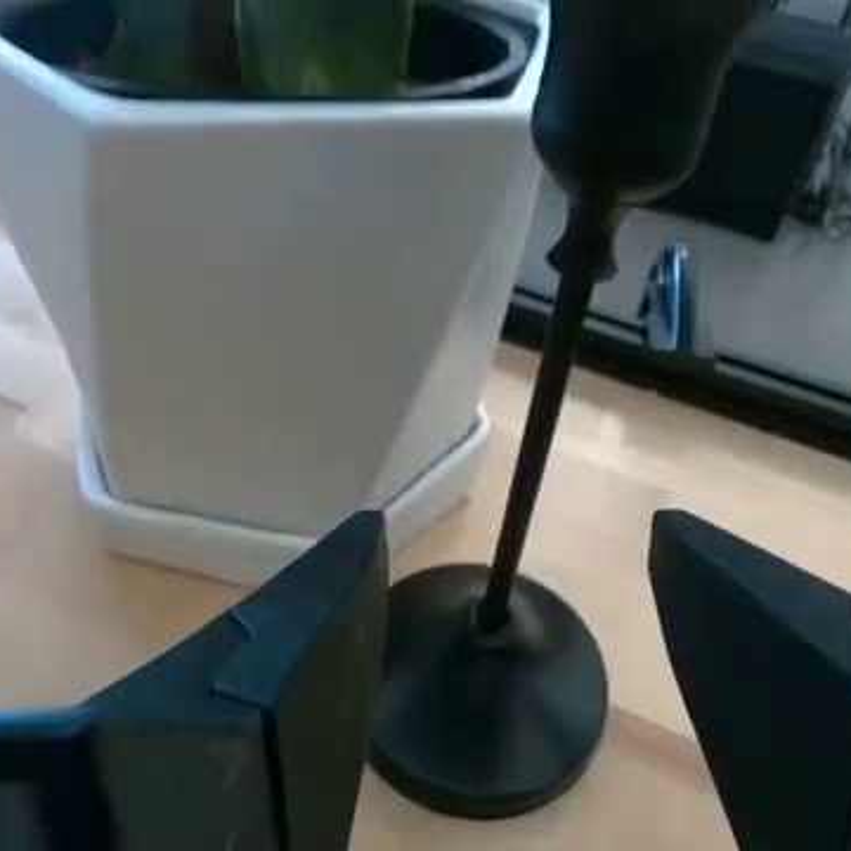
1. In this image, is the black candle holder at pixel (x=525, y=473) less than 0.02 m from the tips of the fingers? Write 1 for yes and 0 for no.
0
